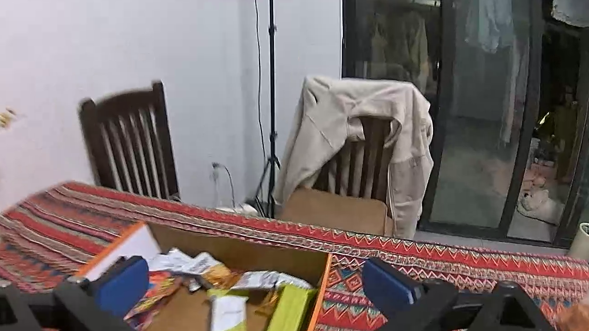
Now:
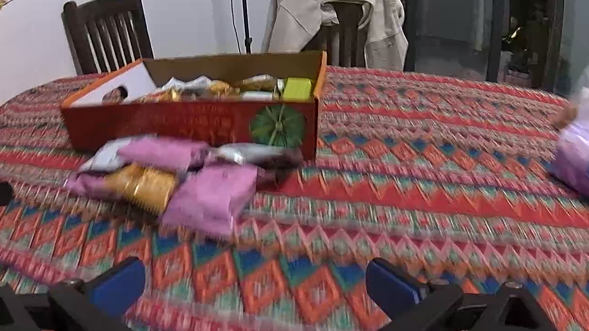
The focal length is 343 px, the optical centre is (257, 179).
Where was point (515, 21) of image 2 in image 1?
[544, 107]
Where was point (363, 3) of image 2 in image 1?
[391, 120]
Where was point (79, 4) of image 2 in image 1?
[96, 101]
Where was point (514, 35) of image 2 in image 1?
[542, 121]
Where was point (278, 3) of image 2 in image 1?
[304, 113]
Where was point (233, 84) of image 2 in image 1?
[234, 268]
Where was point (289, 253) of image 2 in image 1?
out of view
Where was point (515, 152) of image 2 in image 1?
out of view
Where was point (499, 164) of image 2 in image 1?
out of view
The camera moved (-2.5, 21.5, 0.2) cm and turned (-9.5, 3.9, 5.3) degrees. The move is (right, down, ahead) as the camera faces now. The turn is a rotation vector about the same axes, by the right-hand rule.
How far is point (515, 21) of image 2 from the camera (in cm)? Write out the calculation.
In image 1: (544, 107)
Lens distortion: too large to triangulate
Depth by eye ≈ 246.2 cm
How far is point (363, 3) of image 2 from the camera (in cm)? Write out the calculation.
In image 1: (391, 120)
Lens distortion: too large to triangulate
Depth by eye ≈ 110.7 cm
